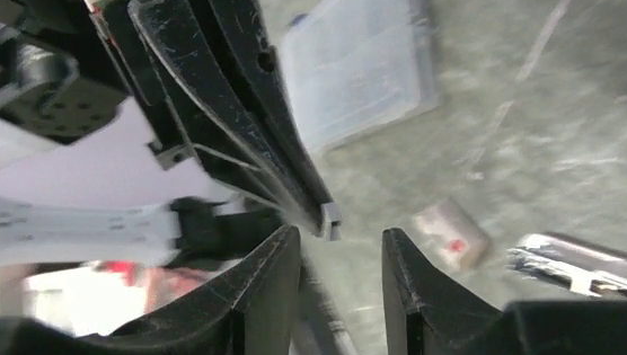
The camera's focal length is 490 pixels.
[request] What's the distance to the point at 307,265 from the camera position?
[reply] Around 606 mm
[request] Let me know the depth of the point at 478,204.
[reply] Around 362 mm
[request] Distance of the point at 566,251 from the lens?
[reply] Around 297 mm
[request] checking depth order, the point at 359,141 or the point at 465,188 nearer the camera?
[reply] The point at 465,188
